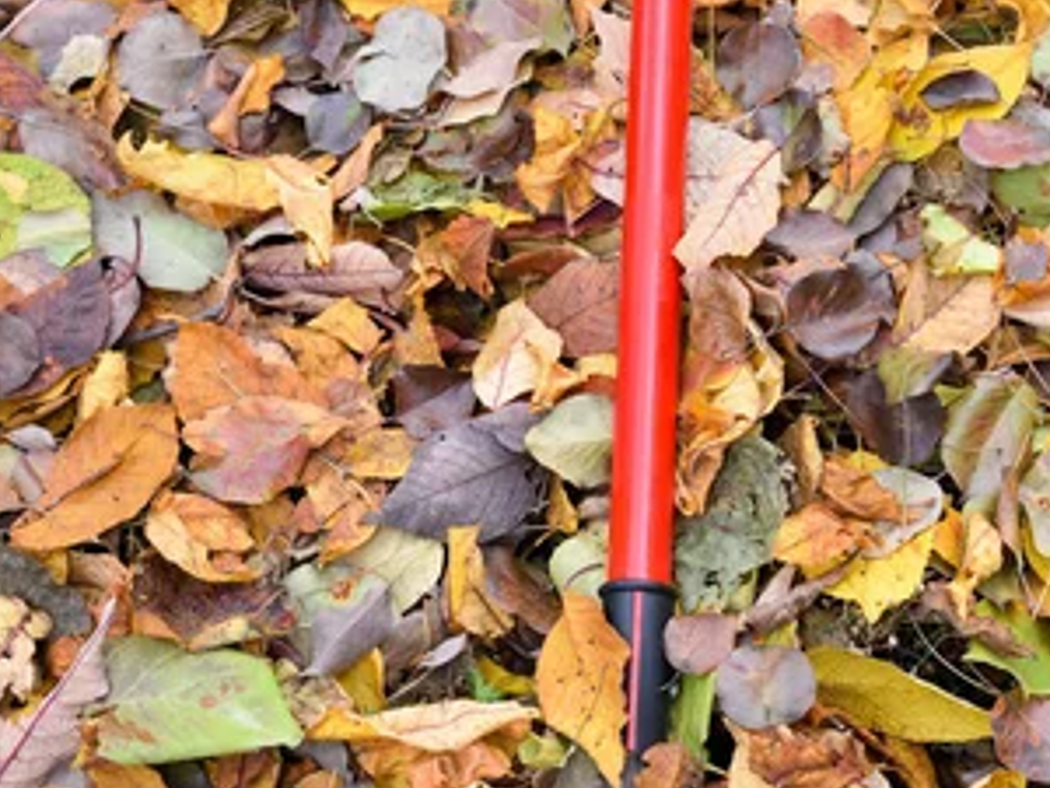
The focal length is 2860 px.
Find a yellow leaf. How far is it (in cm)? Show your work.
Position in the image: (586, 684)
Edges: (572, 590), (607, 782)
Size in pixels = √((607 − 572)² + (782 − 590)²) = 195 px
Physical size ≈ 7.9 cm
Distance = focal length × physical size ÷ size in pixels = 2860 × 7.9 ÷ 195 = 115.9 cm
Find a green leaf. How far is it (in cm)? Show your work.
Position in the image: (190, 705)
Edges: (110, 698), (288, 709)
Size in pixels = √((288 − 110)² + (709 − 698)²) = 178 px
Physical size ≈ 7.2 cm
Distance = focal length × physical size ÷ size in pixels = 2860 × 7.2 ÷ 178 = 115.7 cm
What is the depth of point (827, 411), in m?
1.216
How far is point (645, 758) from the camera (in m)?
1.142
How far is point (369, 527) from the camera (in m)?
1.188
